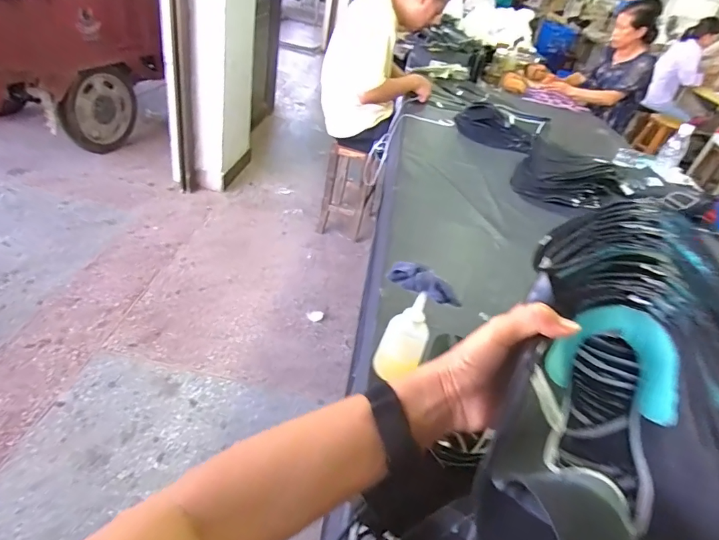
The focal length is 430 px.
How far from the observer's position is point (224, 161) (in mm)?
2177

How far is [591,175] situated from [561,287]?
1.085 meters

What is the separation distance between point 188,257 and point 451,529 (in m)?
1.636

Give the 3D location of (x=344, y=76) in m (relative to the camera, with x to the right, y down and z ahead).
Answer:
(-0.059, -0.756, 1.661)

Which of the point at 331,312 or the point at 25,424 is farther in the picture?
the point at 331,312

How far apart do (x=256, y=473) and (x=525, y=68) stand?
2803mm

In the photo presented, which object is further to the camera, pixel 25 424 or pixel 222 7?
pixel 222 7

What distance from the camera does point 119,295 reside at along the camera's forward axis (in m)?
1.566

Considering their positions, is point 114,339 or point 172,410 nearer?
point 172,410

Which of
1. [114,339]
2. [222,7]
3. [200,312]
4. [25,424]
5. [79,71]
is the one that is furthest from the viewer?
[79,71]

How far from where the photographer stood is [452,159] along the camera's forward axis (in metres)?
1.395

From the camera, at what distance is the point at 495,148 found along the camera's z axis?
154.0cm

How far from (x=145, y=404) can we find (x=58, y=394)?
9.61 inches

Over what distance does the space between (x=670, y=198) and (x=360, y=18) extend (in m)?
1.197

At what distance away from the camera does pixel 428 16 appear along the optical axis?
5.304 feet

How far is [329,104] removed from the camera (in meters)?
1.754

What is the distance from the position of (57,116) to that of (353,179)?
1.486 meters

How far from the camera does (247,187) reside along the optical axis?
2.309 meters

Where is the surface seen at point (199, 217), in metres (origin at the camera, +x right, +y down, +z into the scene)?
(-0.770, -0.254, 2.044)

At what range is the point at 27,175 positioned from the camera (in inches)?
84.38

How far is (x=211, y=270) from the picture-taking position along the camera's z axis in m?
1.747

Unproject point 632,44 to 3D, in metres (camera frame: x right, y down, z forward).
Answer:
(1.341, -1.110, 2.103)

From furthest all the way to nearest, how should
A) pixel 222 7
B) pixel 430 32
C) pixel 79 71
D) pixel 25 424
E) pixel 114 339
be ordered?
pixel 430 32, pixel 79 71, pixel 222 7, pixel 114 339, pixel 25 424
